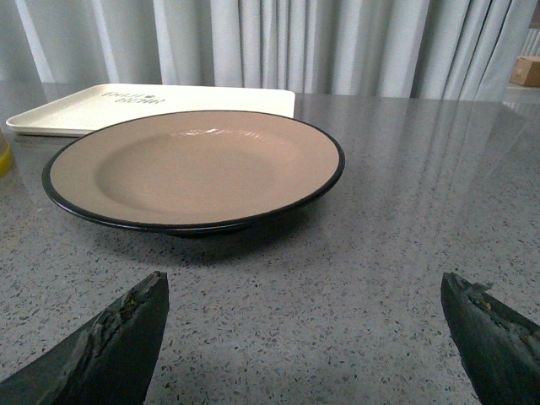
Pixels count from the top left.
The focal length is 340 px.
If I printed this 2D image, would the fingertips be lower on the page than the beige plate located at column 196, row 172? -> Yes.
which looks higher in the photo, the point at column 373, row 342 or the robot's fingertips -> In the photo, the robot's fingertips appear higher than the point at column 373, row 342.
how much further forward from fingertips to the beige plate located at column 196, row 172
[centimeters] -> Something like 19.9 centimeters.
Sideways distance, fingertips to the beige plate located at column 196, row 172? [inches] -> It's 2.9 inches to the left.
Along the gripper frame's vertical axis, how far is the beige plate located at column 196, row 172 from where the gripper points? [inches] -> Move the gripper 2.1 inches down.
